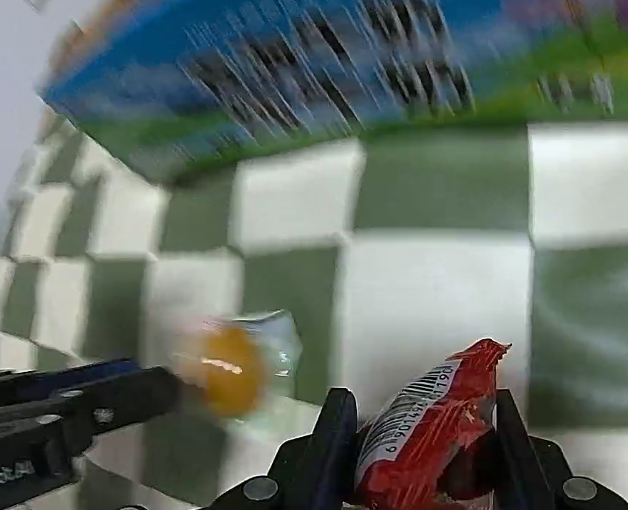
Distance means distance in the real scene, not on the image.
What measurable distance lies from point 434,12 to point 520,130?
74 mm

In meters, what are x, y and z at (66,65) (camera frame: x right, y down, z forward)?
(-0.136, -0.099, 0.201)

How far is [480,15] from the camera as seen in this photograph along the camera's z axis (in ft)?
0.447

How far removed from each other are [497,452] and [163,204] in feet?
0.836

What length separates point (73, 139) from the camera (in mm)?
416

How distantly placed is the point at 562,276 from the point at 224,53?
168 millimetres

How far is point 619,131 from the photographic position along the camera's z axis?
160 millimetres

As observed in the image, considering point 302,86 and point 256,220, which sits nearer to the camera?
point 302,86

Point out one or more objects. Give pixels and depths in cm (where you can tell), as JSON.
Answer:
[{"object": "orange snack", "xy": [226, 367]}, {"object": "red snack packet", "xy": [433, 449], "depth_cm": 8.4}]

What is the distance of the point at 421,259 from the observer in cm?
19.0

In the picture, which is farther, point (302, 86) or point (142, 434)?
point (142, 434)

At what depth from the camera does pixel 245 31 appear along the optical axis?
16.8 centimetres

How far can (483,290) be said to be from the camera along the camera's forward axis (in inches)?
6.77

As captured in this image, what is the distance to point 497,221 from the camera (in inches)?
6.98

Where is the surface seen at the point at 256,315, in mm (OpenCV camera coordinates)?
(-28, 28, 215)

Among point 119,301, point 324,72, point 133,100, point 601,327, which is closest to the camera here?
point 601,327

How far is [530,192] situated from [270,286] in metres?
0.129

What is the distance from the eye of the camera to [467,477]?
8.4 centimetres
